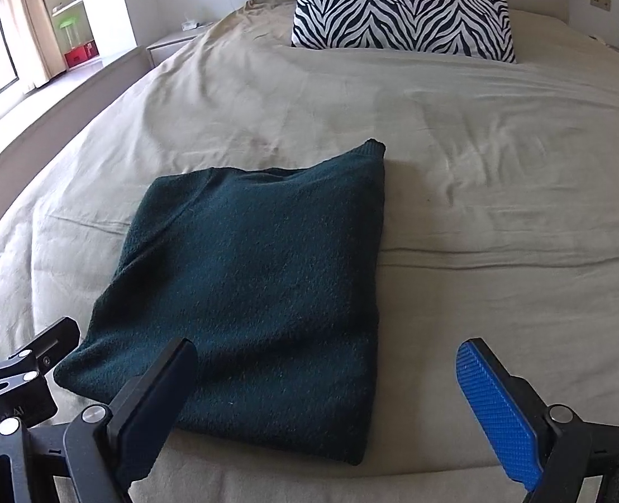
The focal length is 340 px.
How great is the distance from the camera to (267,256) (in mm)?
306

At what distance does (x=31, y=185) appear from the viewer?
1.825 feet

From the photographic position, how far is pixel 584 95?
1.906 feet

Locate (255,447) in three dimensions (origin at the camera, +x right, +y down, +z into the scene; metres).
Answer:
(-0.042, 0.149, 0.230)

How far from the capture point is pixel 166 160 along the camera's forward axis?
1.700 ft

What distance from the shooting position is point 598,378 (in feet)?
0.690

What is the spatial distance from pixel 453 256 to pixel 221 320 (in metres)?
0.229

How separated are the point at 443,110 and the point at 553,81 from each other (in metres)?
0.438

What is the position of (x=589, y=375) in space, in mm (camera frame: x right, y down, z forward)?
(245, 112, 215)

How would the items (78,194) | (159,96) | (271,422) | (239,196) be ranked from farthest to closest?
(159,96) > (78,194) > (239,196) > (271,422)

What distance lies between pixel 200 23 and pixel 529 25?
2.193 meters

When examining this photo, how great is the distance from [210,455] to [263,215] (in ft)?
0.734

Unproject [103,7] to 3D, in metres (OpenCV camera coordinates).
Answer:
(-1.391, -1.587, 1.538)

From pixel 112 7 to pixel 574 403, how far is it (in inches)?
104.59

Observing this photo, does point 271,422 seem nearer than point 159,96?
Yes

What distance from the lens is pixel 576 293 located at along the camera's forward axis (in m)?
0.272

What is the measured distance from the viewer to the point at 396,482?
0.199 m

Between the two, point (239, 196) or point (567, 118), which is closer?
point (239, 196)

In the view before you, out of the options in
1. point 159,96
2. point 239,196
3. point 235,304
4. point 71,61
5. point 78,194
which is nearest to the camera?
point 235,304

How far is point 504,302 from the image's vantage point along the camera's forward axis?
28.3 centimetres

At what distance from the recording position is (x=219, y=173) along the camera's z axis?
40.3 centimetres

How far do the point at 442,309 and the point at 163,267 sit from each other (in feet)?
0.861

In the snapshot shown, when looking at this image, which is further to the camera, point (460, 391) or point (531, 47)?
point (531, 47)
